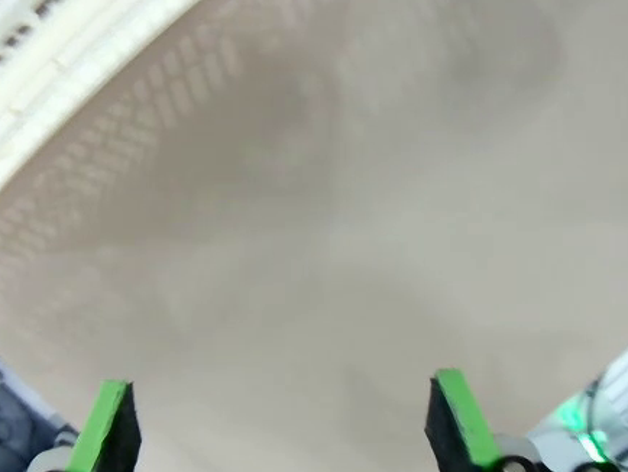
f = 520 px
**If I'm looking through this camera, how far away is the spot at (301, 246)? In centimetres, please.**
I'd say 30.3 cm.

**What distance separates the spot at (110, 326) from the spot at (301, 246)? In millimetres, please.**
I get 132 mm.

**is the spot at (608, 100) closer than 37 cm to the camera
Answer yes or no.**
yes

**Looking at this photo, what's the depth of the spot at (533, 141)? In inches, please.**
I'd say 11.5 in.

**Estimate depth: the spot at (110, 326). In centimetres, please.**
It's about 31.3 cm away.

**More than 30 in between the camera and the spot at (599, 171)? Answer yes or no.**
no

